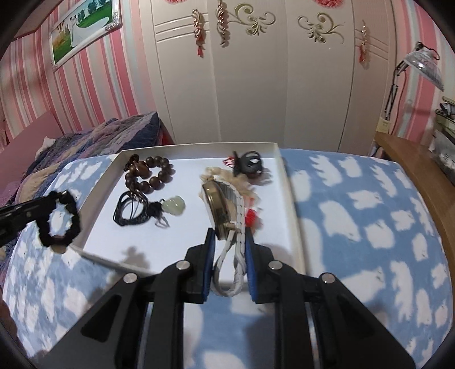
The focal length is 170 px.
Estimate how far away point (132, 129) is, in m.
1.060
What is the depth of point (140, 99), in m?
1.484
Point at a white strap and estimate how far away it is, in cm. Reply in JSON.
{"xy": [240, 213], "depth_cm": 11.3}
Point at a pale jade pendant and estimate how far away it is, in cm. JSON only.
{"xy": [176, 206], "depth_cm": 24.8}
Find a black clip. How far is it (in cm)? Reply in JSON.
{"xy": [249, 163], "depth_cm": 26.6}
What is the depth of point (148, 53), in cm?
71.7
